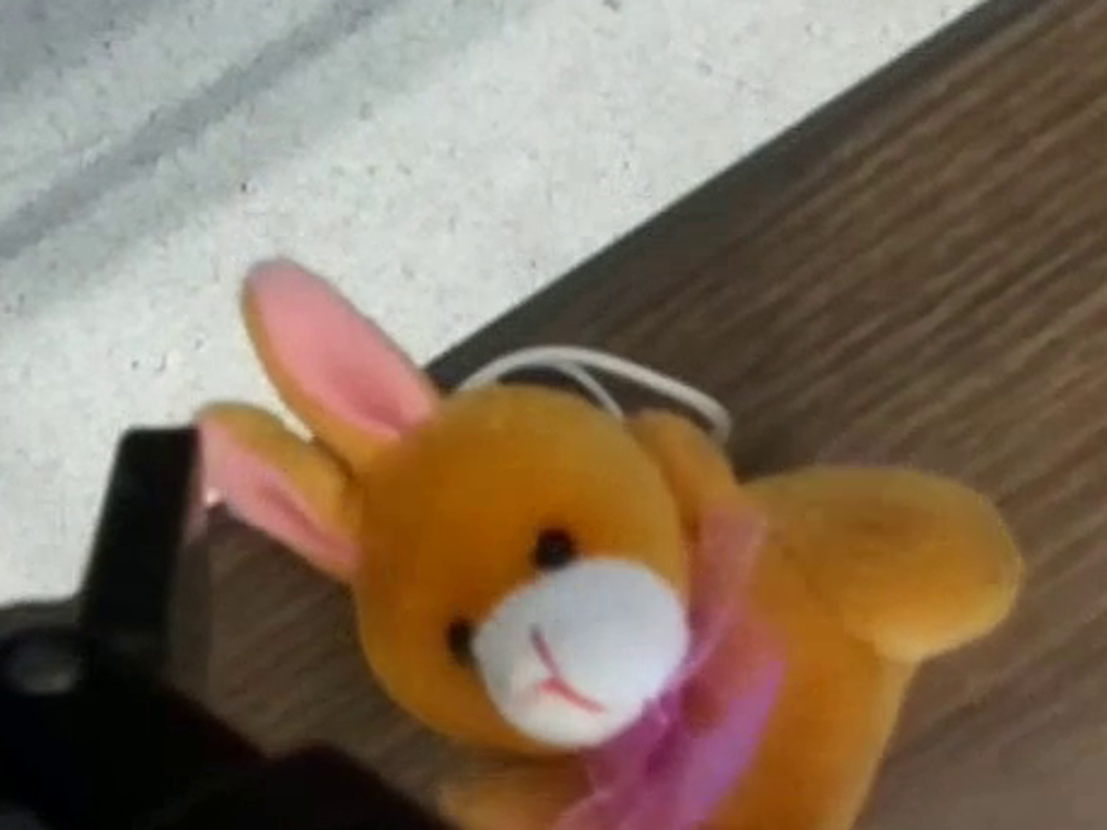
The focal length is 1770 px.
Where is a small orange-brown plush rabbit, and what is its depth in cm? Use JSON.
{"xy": [654, 623], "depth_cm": 16.9}
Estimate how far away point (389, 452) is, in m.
0.19
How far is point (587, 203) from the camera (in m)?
0.94
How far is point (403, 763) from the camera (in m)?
0.21
